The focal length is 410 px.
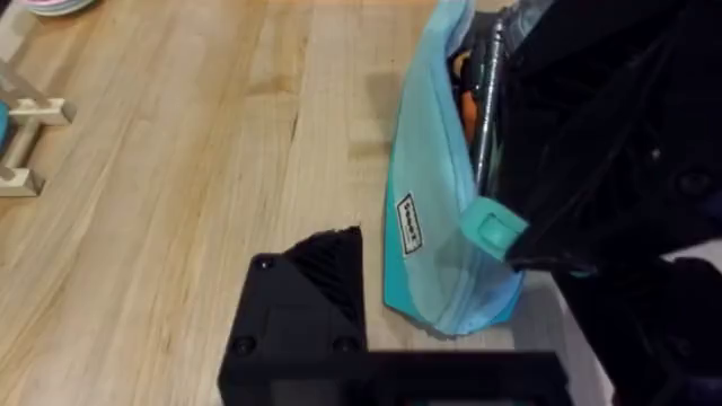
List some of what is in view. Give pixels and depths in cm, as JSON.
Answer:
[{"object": "table", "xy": [169, 169], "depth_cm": 31.3}]

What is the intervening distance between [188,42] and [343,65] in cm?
14.8

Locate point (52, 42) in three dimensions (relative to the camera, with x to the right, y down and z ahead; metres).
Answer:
(-0.288, -0.156, 0.388)

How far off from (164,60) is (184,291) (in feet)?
0.723

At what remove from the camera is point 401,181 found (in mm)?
227

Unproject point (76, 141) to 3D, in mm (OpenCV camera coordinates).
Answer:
(-227, -53, 331)

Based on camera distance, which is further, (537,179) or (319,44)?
(319,44)

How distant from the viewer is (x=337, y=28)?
14.72 inches

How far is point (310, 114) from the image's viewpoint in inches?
12.98

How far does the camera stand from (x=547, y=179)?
13.5cm

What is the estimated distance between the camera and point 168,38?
1.249ft

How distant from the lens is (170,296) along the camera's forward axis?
0.878ft

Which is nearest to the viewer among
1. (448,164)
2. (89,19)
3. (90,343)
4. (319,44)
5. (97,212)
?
(448,164)

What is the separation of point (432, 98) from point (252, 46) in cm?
22.6

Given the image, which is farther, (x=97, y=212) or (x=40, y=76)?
(x=40, y=76)

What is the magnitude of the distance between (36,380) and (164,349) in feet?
0.254

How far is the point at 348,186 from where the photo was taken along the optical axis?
0.297m

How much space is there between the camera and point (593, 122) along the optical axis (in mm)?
119
